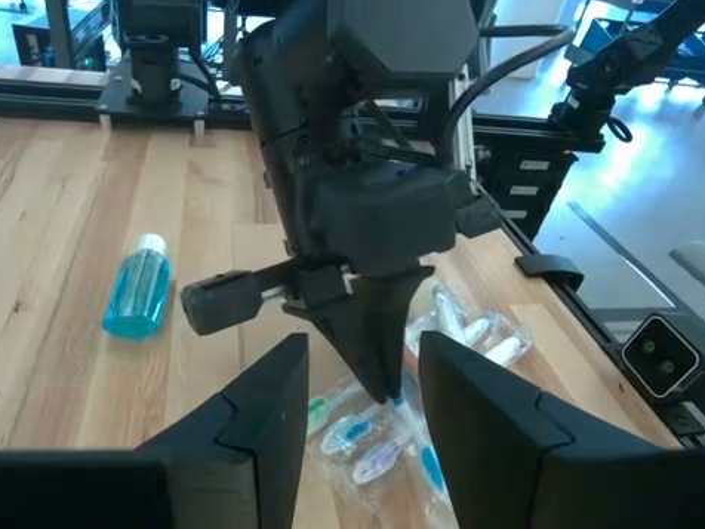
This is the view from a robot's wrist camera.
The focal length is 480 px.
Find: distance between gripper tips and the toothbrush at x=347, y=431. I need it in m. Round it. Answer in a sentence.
The gap is 0.18 meters.
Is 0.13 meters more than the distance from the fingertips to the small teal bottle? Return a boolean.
False
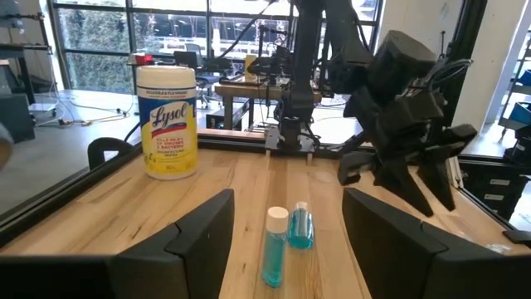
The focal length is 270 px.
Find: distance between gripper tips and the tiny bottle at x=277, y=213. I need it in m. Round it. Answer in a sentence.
The gap is 0.18 meters.
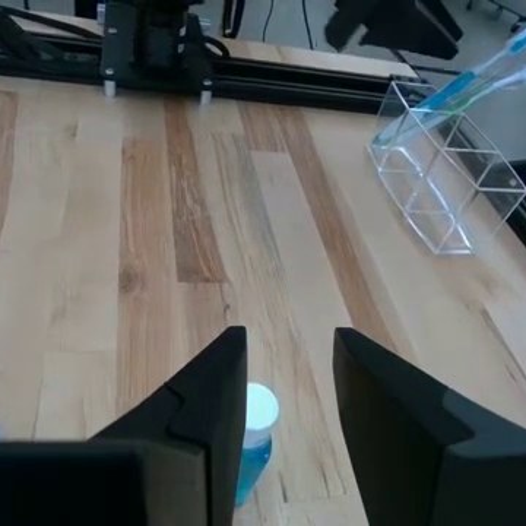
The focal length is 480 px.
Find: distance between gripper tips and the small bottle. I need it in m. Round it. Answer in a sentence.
The gap is 0.11 meters.
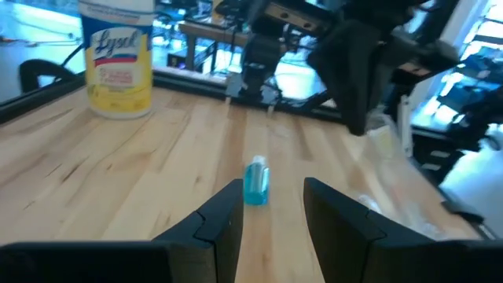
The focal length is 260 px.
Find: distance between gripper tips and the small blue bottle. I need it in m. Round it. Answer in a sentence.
The gap is 0.26 meters.
